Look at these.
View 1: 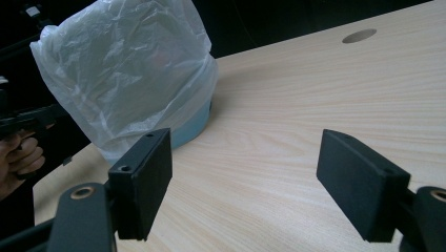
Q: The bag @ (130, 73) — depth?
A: 29.1 cm
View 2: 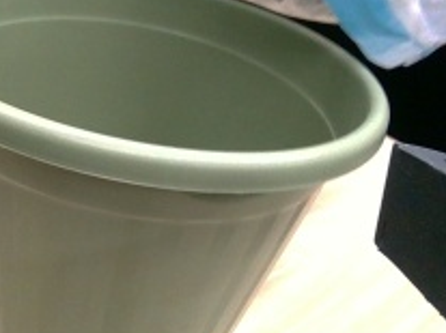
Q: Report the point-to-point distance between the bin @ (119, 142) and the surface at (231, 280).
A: 8.4 cm
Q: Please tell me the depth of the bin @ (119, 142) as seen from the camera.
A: 12.4 cm
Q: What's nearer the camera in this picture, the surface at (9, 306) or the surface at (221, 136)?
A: The surface at (9, 306)
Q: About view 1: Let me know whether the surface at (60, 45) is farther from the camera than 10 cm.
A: Yes
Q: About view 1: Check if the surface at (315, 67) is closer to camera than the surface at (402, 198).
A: No
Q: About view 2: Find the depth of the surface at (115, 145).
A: 12.3 cm
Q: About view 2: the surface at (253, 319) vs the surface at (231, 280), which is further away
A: The surface at (253, 319)
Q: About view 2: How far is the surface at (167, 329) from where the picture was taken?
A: 18.7 cm
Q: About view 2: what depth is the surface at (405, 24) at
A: 22.9 cm
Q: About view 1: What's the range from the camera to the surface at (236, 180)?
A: 22.7 cm
